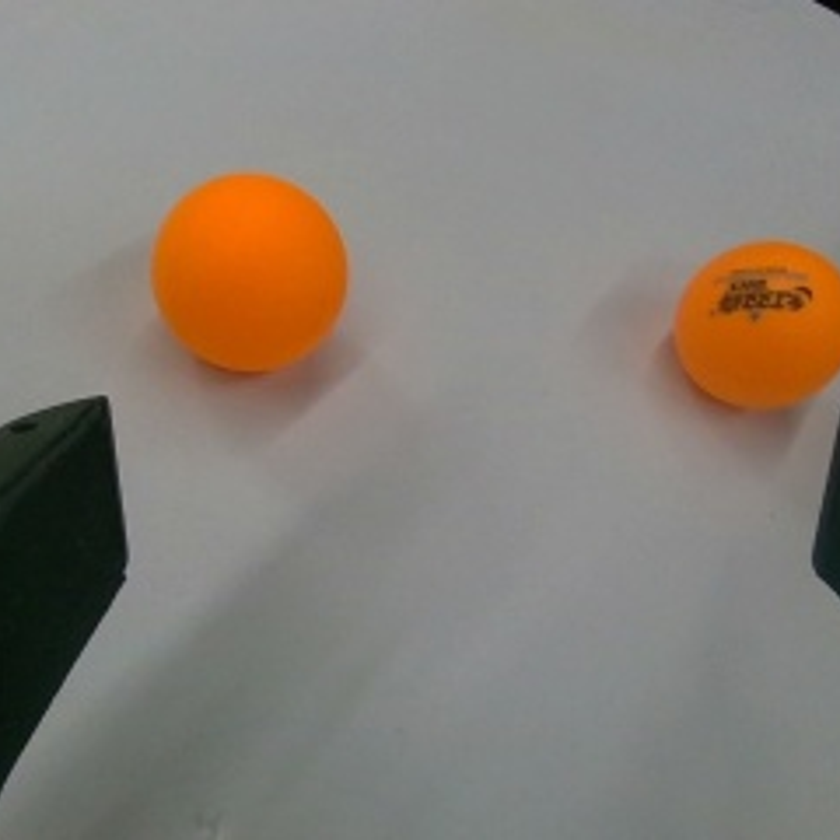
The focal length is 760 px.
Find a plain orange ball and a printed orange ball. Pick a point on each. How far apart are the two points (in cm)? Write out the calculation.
Plain orange ball: pixel (250, 271), depth ≈ 14.4 cm
Printed orange ball: pixel (768, 323), depth ≈ 16.6 cm
Gap in the image plane ≈ 11.0 cm
Depth gap = 16.6 − 14.4 = 2.2 cm
Total distance = √(gap in the image plane² + depth gap²) = √(11.0² + 2.2²) = 11.2 cm
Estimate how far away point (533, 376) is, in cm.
18.6
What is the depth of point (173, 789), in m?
0.123
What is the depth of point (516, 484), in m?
0.168
